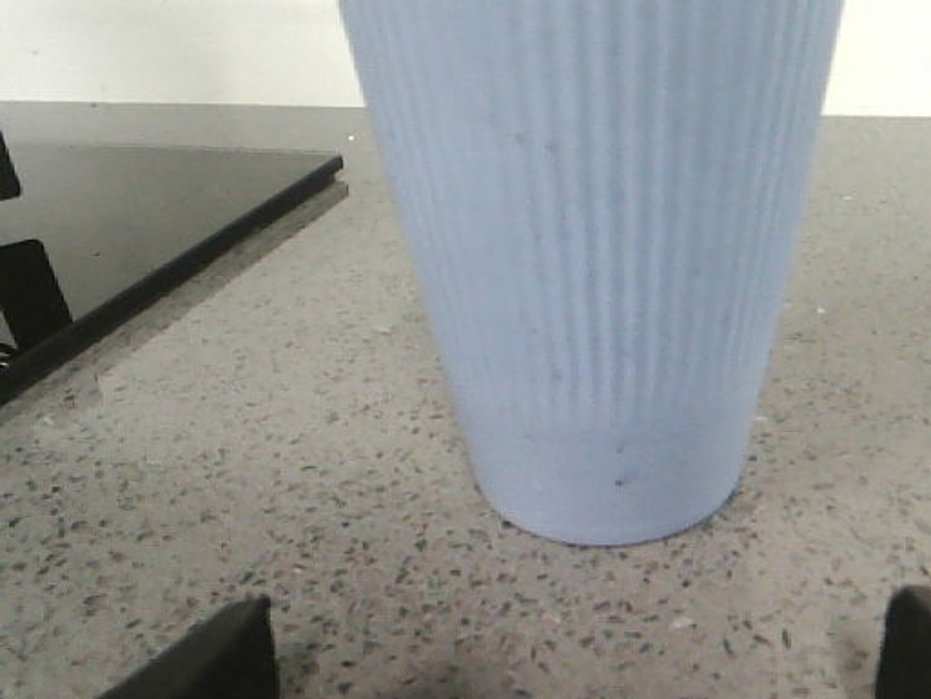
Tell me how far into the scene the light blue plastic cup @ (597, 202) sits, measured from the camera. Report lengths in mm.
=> 117mm.
